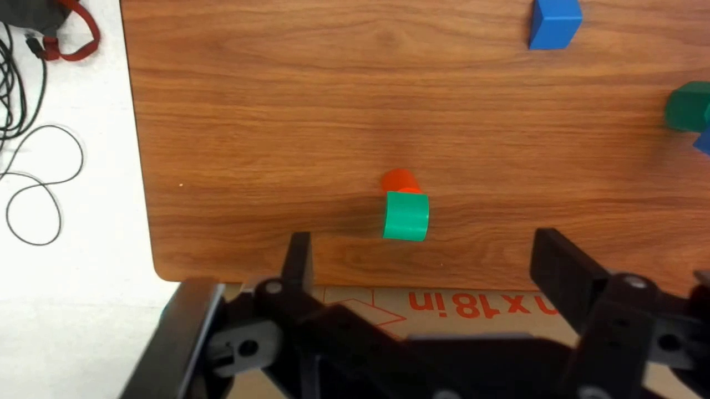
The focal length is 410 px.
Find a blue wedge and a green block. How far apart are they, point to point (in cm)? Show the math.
Blue wedge: pixel (555, 23), depth: about 30.0 cm
Green block: pixel (407, 216), depth: about 27.5 cm
Gap in the image plane: about 18.0 cm
Depth gap = 30.0 - 27.5 = 2.5 cm
Distance = sqrt(gap in the image plane^2 + depth gap^2) = sqrt(18.0^2 + 2.5^2) = 18.2 cm
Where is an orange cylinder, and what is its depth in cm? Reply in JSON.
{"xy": [400, 181], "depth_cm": 32.4}
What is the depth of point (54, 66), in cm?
104.0
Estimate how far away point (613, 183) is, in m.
0.35
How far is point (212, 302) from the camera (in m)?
0.10
